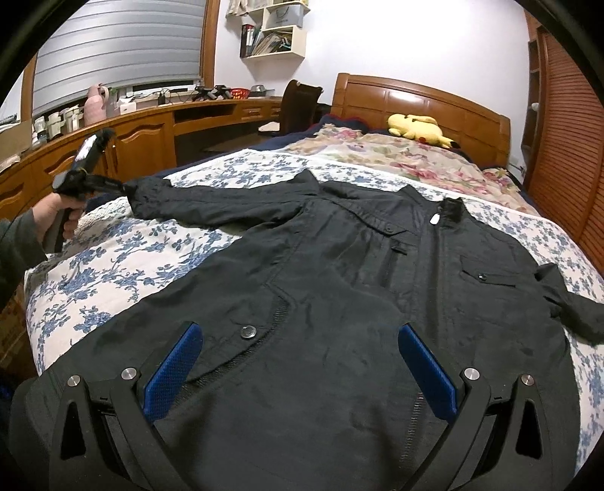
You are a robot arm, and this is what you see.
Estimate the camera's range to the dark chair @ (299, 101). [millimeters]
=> 1248 mm
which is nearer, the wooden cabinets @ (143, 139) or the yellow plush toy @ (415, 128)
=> the wooden cabinets
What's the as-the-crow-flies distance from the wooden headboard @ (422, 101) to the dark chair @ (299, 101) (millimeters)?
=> 967 mm
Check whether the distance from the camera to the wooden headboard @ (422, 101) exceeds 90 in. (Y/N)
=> N
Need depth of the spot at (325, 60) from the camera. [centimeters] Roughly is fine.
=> 156 cm
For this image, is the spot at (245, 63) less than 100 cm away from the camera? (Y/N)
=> N
